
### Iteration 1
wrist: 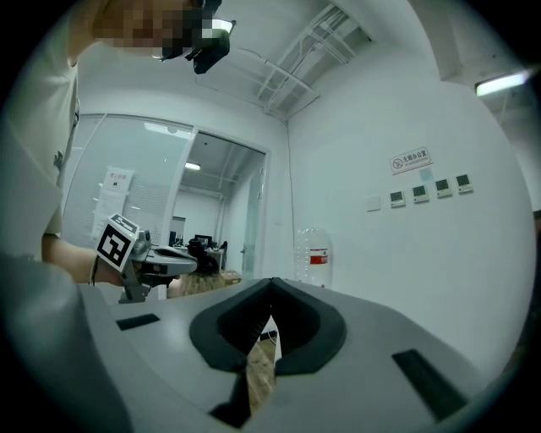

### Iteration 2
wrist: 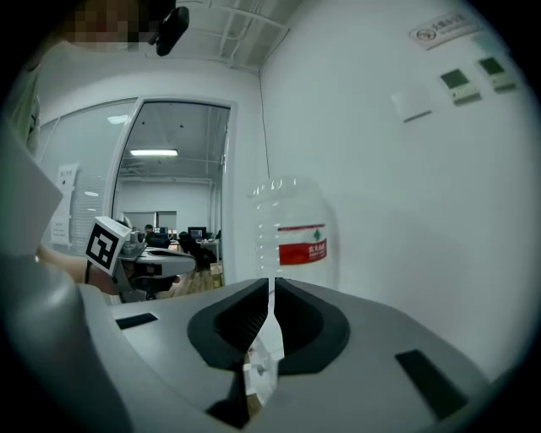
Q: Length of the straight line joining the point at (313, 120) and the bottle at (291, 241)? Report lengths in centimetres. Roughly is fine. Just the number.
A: 55
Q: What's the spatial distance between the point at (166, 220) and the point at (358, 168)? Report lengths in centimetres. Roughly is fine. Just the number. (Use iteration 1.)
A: 165
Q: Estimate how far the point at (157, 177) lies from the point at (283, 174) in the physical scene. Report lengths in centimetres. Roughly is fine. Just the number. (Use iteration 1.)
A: 145
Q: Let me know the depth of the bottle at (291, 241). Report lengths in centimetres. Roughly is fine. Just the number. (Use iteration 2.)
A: 33
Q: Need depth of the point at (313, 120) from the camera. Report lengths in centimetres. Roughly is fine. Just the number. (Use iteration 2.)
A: 49
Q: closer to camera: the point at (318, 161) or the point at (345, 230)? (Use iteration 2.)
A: point at (345, 230)
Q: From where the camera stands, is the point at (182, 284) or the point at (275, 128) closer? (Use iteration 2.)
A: point at (275, 128)
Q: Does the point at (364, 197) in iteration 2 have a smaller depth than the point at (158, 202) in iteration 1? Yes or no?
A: Yes.
